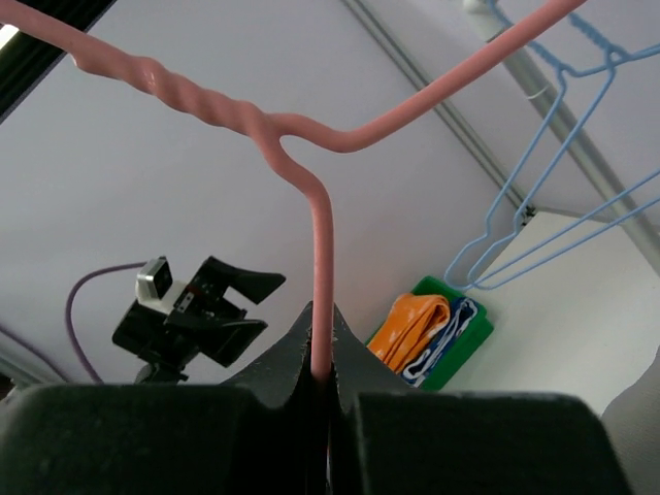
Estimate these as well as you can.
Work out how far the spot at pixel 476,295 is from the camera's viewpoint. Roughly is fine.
Its depth is about 36 in.
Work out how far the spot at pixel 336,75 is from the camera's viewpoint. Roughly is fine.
Its depth is about 33 in.
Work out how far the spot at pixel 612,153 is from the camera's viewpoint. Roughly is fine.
Its depth is about 25 in.
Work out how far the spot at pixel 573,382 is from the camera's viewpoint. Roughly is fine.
Its depth is about 24 in.
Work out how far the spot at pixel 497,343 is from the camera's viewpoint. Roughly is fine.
Its depth is about 30 in.
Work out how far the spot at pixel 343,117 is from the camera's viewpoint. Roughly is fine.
Its depth is about 34 in.
